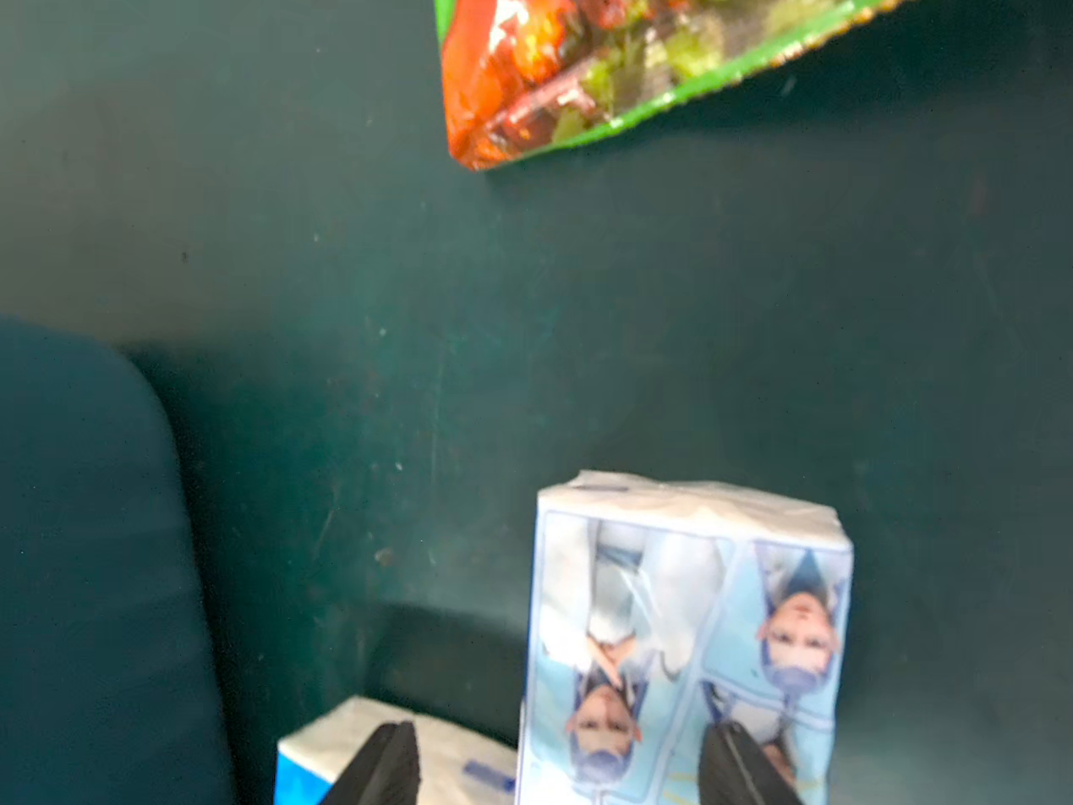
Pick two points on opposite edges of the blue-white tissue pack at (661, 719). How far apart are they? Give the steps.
Physical size ≈ 4.8 cm
Edge pixels: (524, 709), (833, 733)
Apparent size = √((833 − 524)² + (733 − 709)²) = 310 px
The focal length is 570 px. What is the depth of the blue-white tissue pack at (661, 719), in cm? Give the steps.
Distance = focal length × physical size / apparent size = 570 × 4.8 / 310 = 8.8 cm
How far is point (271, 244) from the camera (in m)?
0.152
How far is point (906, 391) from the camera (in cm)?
10.5
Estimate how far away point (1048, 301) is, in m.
0.098
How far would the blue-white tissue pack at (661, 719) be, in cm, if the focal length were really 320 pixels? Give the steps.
Distance = focal length × physical size / apparent size = 320 × 4.8 / 310 = 5.0 cm
